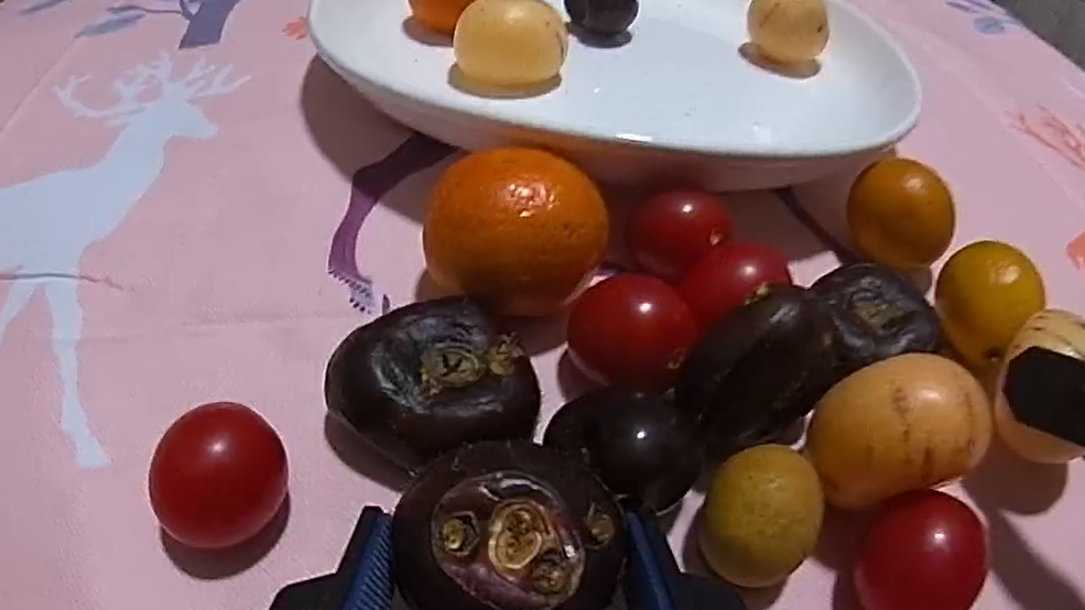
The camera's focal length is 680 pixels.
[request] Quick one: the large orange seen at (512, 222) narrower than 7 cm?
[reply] yes
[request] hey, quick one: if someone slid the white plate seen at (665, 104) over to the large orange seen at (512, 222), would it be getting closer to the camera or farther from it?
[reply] closer
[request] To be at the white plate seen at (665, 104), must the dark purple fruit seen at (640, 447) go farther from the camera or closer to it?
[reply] farther
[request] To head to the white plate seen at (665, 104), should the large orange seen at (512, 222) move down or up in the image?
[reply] up
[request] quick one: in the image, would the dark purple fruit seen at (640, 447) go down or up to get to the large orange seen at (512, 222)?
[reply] up
